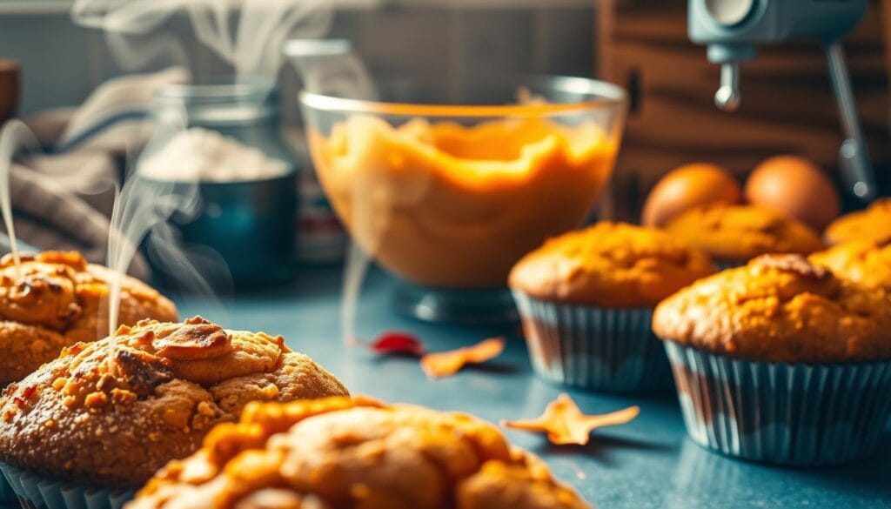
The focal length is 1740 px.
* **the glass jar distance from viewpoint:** 82.4 cm.
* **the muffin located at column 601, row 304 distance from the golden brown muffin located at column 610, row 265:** 1.6 cm.
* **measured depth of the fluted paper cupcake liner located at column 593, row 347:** 70.6 cm.
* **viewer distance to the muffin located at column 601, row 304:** 69.6 cm.
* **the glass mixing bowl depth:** 76.0 cm.
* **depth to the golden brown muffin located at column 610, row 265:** 70.0 cm.
